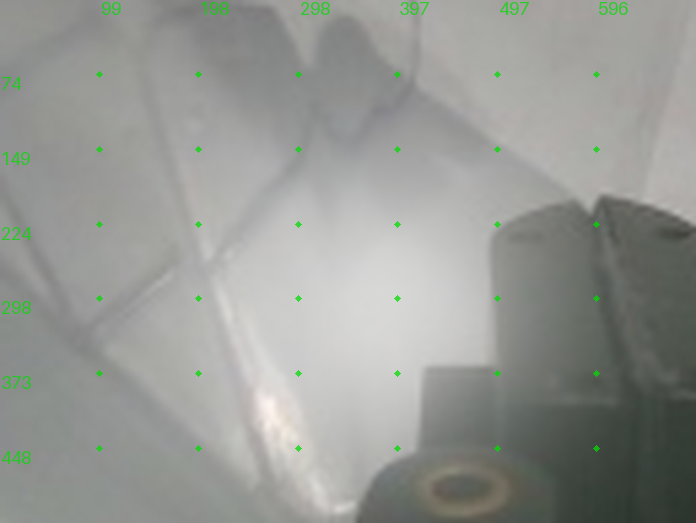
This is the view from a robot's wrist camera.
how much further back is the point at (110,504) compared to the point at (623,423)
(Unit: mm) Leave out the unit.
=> 61
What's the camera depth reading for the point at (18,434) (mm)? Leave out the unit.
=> 143
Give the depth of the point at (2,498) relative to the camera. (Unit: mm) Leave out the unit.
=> 139
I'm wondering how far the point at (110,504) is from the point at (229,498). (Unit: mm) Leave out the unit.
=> 14
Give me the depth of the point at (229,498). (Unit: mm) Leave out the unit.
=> 135
